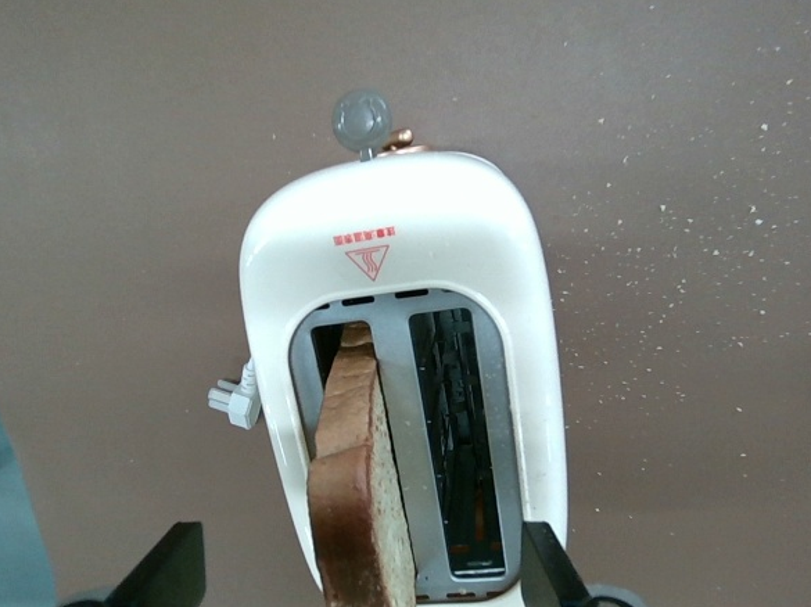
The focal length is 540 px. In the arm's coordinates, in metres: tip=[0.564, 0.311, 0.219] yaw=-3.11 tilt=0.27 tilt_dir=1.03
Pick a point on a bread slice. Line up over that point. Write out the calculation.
Bread slice: at (358, 518)
Where the gripper would land: (364, 533)
Offset right in the image ~ -0.002 m
Offset up in the image ~ 0.005 m
Image right, in the arm's axes = (cos(yaw), sin(yaw)) = (cos(-3.11), sin(-3.11)) = (-1.000, -0.032)
Image up, in the arm's axes = (-sin(yaw), cos(yaw)) = (0.032, -1.000)
Move = offset right * image right + offset up * image up = -0.002 * (-1.000, -0.032) + 0.005 * (0.032, -1.000) = (0.002, -0.005) m
Target = tip + move = (0.564, 0.311) + (0.002, -0.005) = (0.566, 0.306) m
Distance to move = sqrt(0.002**2 + (-0.005)**2) = 0.005 m
Already lined up (within 0.02 m)? 0.005 < 0.02, so yes
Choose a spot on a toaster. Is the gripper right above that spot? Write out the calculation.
Toaster: at (413, 244)
Where the gripper would land: (364, 533)
Offset right in the image ~ 0.007 m
Offset up in the image ~ 0.078 m
Image right, in the arm's axes = (cos(yaw), sin(yaw)) = (cos(-3.11), sin(-3.11)) = (-1.000, -0.032)
Image up, in the arm's axes = (-sin(yaw), cos(yaw)) = (0.032, -1.000)
Move = offset right * image right + offset up * image up = 0.007 * (-1.000, -0.032) + 0.078 * (0.032, -1.000) = (-0.005, -0.078) m
Target = tip + move = (0.564, 0.311) + (-0.005, -0.078) = (0.559, 0.233) m
Distance to move = sqrt((-0.005)**2 + (-0.078)**2) = 0.078 m
Lined up (within 0.02 m)? 0.078 >= 0.02, so no
